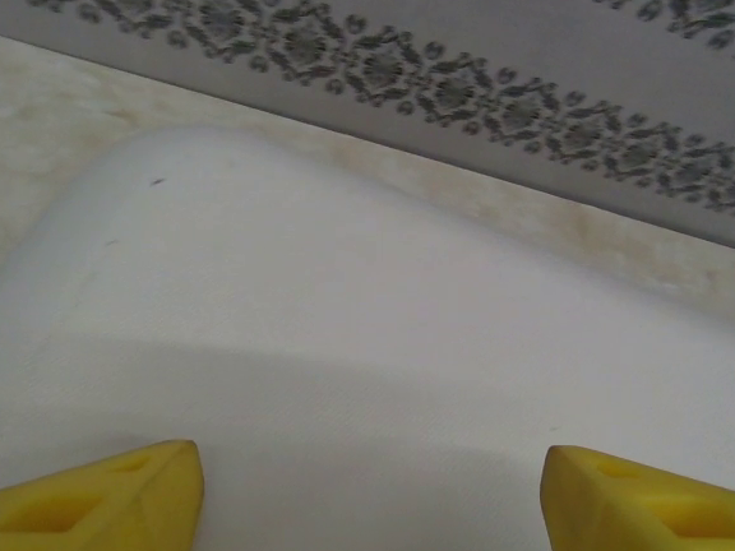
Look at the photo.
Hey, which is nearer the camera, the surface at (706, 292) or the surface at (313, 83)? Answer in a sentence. Comparing how far the surface at (706, 292) and the surface at (313, 83) are from the camera, the nearer is the surface at (313, 83).
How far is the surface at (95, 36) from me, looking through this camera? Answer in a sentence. The estimated depth of the surface at (95, 36) from the camera is 14.5 in.
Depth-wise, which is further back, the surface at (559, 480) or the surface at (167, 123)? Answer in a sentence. Of the surface at (559, 480) and the surface at (167, 123), the more remote from the camera is the surface at (167, 123).
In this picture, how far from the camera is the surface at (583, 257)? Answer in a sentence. The range from the camera to the surface at (583, 257) is 18.0 in.
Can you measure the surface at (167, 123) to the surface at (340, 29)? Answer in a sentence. Measured point to point, the surface at (167, 123) and the surface at (340, 29) are 5.8 in apart.
